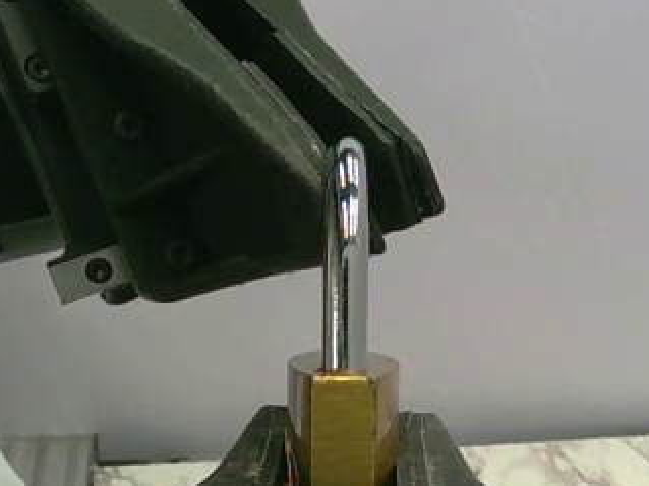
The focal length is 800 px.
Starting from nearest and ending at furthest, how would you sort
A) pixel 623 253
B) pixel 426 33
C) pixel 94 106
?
1. pixel 94 106
2. pixel 426 33
3. pixel 623 253

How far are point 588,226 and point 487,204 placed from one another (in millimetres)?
119

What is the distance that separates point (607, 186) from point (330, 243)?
2.432 ft

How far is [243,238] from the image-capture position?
16.4cm

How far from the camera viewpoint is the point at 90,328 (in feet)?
2.522

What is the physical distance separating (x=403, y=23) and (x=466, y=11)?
0.058 m

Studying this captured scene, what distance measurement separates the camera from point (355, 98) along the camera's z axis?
156mm

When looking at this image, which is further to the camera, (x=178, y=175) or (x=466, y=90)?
(x=466, y=90)

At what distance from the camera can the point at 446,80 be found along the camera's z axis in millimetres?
738

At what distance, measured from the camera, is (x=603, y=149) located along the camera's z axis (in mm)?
788

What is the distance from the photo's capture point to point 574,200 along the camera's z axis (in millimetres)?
803

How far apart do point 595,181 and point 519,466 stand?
0.307 meters

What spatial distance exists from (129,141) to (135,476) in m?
0.646

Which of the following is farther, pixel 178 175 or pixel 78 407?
pixel 78 407

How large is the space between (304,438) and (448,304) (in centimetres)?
72.4

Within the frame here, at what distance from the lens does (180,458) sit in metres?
0.819

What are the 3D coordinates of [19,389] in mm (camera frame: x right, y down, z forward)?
(-293, 142, 781)

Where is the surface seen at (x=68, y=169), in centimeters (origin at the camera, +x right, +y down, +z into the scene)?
(-5.8, -1.6, 18.9)

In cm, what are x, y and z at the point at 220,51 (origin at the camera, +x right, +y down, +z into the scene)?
(-2.0, -3.7, 16.1)

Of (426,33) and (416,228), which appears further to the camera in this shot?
(416,228)

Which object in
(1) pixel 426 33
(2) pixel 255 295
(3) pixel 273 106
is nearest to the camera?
(3) pixel 273 106

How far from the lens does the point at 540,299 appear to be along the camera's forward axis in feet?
2.751

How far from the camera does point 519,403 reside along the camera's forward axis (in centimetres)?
88.3
